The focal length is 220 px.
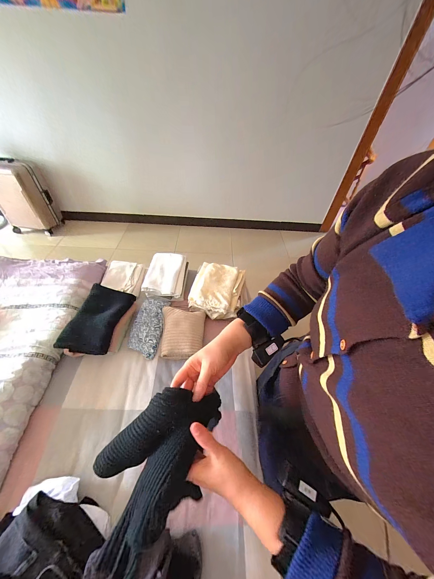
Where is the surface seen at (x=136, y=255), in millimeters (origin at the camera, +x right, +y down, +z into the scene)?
(-779, -329, 2086)

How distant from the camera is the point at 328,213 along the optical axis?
7.319ft

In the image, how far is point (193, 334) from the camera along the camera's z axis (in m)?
0.913

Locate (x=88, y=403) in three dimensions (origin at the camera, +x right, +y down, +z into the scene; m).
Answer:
(-0.455, 0.402, 0.768)

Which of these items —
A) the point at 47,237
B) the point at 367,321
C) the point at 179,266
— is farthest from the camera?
the point at 47,237

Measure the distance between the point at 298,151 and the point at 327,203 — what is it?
0.915 metres

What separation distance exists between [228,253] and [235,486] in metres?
1.921

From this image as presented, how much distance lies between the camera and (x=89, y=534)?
544 millimetres

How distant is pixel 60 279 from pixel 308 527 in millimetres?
1157

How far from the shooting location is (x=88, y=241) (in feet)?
6.833

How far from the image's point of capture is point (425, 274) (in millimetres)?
169

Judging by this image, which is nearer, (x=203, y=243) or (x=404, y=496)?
(x=404, y=496)

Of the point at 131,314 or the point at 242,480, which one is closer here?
the point at 242,480

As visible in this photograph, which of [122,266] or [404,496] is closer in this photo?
[404,496]

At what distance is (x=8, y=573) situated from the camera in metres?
0.462

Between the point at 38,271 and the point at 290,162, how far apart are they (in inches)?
65.09

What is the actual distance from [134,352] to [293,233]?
207.6 centimetres

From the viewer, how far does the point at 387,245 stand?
20.6 cm

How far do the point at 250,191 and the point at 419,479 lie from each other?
187.9 centimetres

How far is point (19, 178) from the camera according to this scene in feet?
5.560

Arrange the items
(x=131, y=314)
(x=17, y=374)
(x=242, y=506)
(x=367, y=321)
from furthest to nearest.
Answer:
(x=131, y=314) > (x=17, y=374) > (x=242, y=506) > (x=367, y=321)

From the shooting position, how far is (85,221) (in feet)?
7.116

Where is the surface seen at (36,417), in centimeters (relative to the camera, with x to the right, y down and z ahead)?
(-60.0, 42.8, 72.2)
